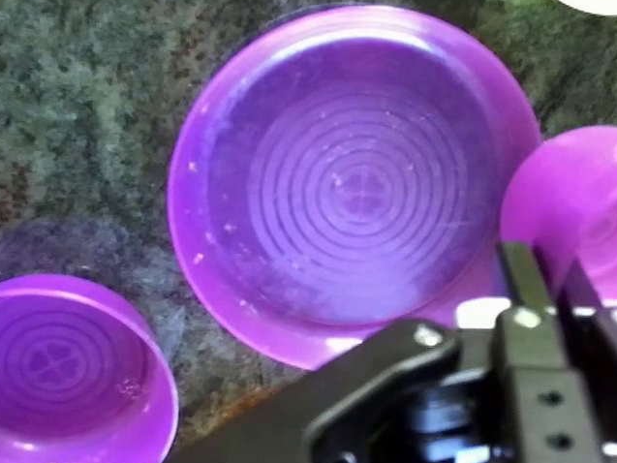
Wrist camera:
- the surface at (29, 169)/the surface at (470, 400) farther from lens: the surface at (29, 169)
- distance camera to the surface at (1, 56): 32cm
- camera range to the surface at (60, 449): 38cm
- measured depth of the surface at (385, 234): 37cm
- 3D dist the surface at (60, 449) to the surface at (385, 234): 20cm
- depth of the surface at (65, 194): 35cm
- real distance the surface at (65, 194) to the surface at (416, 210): 17cm
